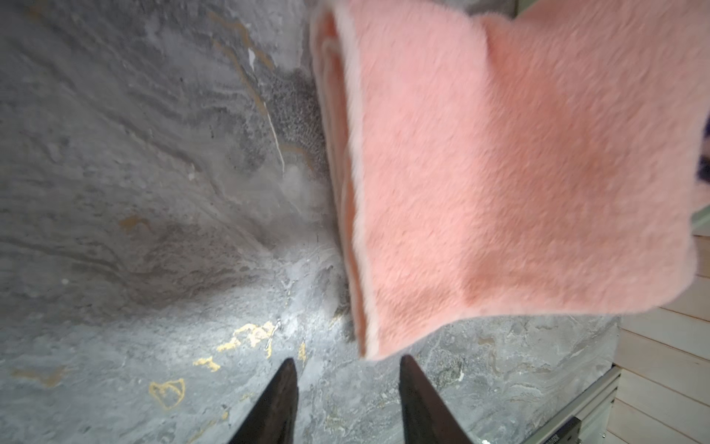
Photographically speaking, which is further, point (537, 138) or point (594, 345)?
point (594, 345)

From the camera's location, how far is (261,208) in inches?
4.78

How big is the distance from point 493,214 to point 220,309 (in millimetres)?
151

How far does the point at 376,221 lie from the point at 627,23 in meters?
0.135

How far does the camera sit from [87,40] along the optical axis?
85 millimetres

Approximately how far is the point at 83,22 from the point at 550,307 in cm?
23.7

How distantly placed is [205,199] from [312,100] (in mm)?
67

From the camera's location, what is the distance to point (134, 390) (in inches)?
4.29

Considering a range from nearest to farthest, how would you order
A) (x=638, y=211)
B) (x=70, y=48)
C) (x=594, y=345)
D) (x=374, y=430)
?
(x=70, y=48), (x=638, y=211), (x=374, y=430), (x=594, y=345)

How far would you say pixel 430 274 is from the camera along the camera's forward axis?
14.5cm

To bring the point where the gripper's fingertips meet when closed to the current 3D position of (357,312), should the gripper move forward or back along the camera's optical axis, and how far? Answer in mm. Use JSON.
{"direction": "forward", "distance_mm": 48}

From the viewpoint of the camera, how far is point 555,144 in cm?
12.6

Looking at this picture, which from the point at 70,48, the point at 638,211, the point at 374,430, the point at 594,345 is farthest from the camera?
the point at 594,345

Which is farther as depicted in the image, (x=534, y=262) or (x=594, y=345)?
(x=594, y=345)

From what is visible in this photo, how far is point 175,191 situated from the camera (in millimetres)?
104

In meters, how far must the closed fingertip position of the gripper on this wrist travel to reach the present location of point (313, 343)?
0.059

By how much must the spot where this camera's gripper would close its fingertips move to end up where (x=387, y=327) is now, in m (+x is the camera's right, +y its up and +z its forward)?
(0.024, -0.002, 0.049)

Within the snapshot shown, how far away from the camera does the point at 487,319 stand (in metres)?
0.239

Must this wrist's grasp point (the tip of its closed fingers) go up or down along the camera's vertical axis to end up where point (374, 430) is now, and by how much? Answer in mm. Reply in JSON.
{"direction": "down", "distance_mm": 91}

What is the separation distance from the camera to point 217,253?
116 mm

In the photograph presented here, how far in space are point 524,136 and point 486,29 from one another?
2.18 inches

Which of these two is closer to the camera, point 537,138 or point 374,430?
point 537,138

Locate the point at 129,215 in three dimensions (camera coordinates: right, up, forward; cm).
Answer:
(-8.6, 0.5, 9.8)

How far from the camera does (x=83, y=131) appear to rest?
0.088 metres

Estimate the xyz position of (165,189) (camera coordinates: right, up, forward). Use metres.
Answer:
(-0.075, 0.015, 0.102)

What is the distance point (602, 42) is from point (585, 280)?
0.105 m

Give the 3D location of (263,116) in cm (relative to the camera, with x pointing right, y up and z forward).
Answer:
(-3.9, 4.8, 11.5)
